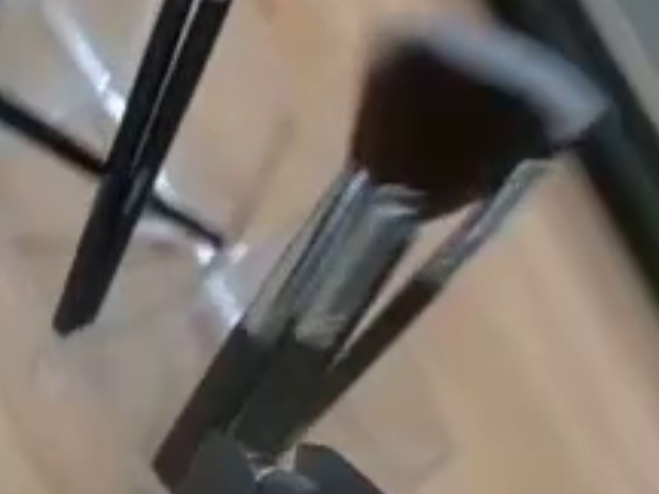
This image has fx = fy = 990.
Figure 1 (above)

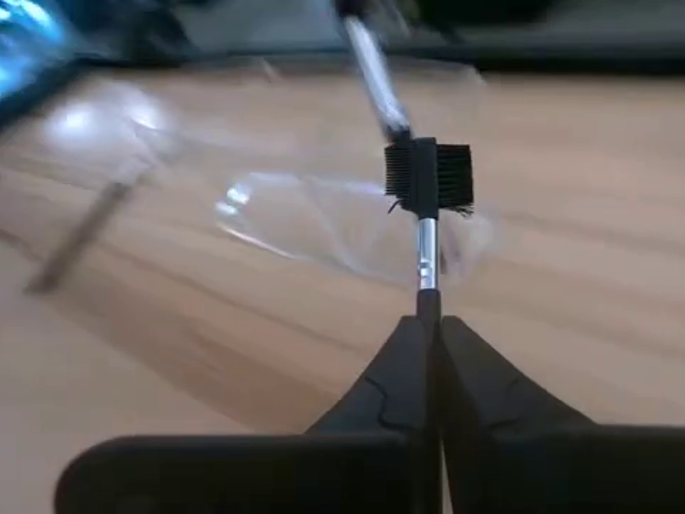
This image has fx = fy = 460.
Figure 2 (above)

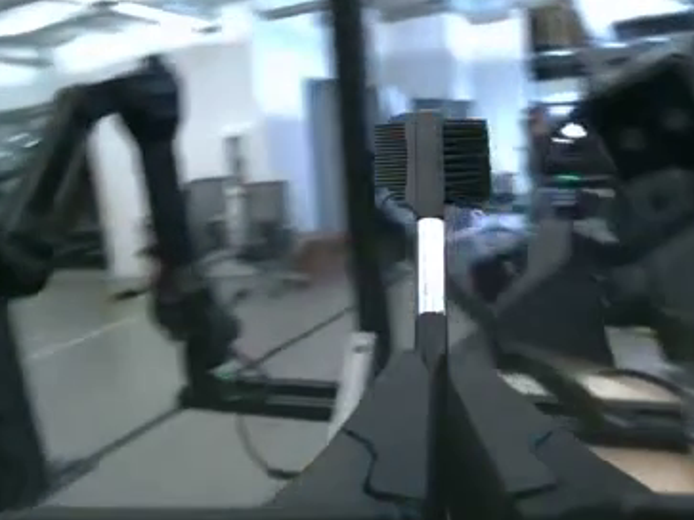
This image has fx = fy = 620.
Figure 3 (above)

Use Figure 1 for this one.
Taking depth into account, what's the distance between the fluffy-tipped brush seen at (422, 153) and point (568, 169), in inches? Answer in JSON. {"value_in": 6.4}
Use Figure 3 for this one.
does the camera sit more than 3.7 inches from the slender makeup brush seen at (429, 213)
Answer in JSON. {"value": true}
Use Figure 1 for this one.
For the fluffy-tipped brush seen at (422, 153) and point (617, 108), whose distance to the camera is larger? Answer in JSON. {"value": "point (617, 108)"}
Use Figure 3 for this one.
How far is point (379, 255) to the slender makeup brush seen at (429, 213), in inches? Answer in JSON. {"value_in": 19.9}
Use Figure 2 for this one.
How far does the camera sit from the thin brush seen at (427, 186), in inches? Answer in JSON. {"value_in": 5.1}
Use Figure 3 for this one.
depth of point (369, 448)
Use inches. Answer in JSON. {"value_in": 2.7}
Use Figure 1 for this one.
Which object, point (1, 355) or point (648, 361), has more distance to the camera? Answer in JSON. {"value": "point (648, 361)"}
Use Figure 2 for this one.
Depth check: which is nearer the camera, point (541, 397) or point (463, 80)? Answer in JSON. {"value": "point (541, 397)"}
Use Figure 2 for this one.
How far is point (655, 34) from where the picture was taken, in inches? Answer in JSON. {"value_in": 10.9}
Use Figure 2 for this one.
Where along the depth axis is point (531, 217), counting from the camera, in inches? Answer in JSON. {"value_in": 9.1}
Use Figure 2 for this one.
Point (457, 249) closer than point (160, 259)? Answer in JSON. {"value": true}
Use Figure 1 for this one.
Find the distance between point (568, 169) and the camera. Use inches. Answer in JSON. {"value_in": 12.9}
